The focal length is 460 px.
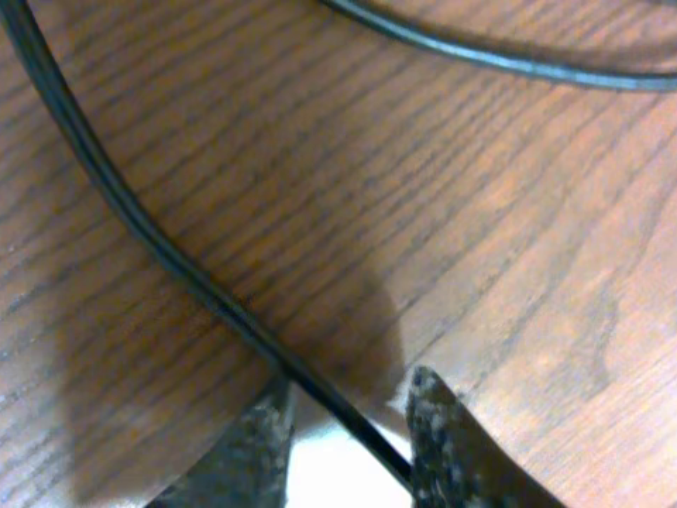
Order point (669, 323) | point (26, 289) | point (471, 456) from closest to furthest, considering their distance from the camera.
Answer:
1. point (471, 456)
2. point (26, 289)
3. point (669, 323)

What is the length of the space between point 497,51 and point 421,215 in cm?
4.2

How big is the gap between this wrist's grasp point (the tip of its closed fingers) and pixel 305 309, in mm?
24

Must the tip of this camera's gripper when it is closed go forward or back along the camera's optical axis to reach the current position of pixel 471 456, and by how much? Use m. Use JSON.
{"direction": "back", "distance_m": 0.032}

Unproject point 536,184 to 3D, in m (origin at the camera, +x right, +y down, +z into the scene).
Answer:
(0.048, -0.017, 0.111)

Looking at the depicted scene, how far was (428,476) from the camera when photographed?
0.266 ft

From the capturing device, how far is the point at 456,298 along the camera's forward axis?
108 millimetres

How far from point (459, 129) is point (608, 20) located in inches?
1.94

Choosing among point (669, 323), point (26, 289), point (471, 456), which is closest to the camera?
point (471, 456)

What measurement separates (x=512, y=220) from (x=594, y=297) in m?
0.03

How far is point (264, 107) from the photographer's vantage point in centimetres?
9.4

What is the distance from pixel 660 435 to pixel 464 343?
70 mm

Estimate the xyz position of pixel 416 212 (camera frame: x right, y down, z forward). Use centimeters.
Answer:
(1.8, -0.9, 10.4)

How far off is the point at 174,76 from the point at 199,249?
1.34 inches

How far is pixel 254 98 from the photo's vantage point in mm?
93

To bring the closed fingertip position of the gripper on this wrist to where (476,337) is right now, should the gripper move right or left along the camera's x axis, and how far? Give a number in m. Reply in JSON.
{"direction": "right", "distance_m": 0.033}

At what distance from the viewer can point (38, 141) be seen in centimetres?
8.5

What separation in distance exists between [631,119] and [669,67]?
0.02m

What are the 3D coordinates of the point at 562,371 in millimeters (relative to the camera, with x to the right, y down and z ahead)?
(58, 30, 117)

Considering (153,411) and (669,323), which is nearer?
(153,411)

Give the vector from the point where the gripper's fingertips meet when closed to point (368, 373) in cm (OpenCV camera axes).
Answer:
(0.7, -0.7, 0.9)

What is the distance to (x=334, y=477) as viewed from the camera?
0.10 m

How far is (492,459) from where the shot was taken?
6.3 cm

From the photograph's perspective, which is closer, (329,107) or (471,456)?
(471,456)

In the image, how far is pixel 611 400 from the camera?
122 millimetres

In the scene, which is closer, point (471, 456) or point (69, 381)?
point (471, 456)

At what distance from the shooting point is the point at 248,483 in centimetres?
5.9
